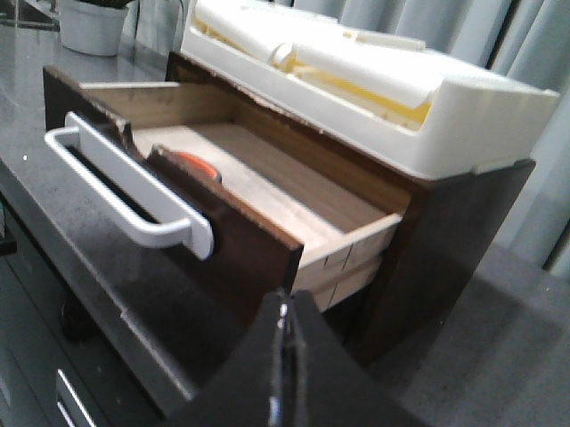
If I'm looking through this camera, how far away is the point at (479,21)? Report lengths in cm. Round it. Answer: 74 centimeters.
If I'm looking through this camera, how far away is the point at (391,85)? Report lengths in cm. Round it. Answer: 32 centimeters.
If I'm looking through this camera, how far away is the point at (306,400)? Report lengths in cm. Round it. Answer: 7 centimeters.
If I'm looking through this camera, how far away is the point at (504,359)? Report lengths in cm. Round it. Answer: 50 centimeters.
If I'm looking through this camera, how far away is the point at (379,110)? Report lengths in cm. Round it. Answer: 34 centimeters.
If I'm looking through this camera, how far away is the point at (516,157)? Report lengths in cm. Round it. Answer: 44 centimeters.
